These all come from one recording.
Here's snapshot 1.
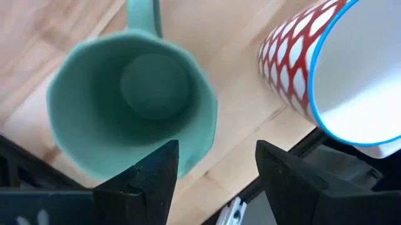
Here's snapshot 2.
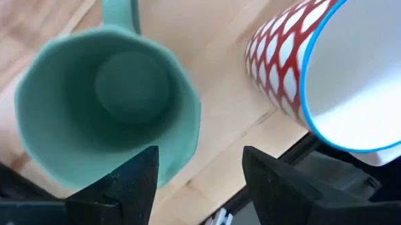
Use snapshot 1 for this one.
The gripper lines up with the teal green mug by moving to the left.
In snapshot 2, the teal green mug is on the left.
